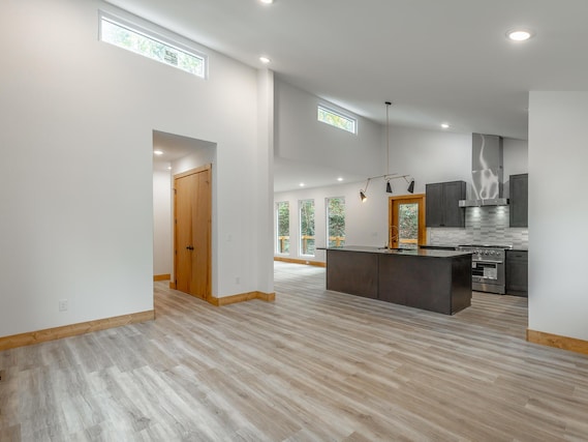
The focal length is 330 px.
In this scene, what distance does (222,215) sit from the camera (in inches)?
212

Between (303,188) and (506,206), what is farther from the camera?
(303,188)

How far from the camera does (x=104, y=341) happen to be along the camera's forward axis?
3747 millimetres

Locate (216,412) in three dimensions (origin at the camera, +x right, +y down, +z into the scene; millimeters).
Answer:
(-532, 1320, 2306)

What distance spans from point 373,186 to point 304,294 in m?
4.17

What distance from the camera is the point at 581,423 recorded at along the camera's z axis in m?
2.10

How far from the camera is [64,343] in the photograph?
3699 mm

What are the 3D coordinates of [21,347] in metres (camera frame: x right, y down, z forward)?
(-2.85, 1.32, 3.58)

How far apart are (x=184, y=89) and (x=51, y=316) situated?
3.35 meters

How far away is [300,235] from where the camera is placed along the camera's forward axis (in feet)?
37.4

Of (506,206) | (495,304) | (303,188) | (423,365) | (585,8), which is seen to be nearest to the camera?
(585,8)

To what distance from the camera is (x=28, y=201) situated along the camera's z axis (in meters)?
3.67

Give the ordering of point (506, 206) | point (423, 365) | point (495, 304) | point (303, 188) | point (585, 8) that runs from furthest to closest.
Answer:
point (303, 188), point (506, 206), point (495, 304), point (423, 365), point (585, 8)

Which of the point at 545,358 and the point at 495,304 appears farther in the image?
the point at 495,304

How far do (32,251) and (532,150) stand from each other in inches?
219

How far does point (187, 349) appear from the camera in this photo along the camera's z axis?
11.4 ft

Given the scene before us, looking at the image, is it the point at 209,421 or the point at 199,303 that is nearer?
the point at 209,421

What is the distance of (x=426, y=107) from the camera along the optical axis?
18.1 ft

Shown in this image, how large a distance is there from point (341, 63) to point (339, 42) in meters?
0.64

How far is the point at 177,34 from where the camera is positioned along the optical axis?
4774 mm

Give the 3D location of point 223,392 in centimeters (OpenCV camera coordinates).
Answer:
(-54, 132, 257)

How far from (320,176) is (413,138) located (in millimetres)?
2499

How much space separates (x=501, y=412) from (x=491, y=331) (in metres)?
1.99
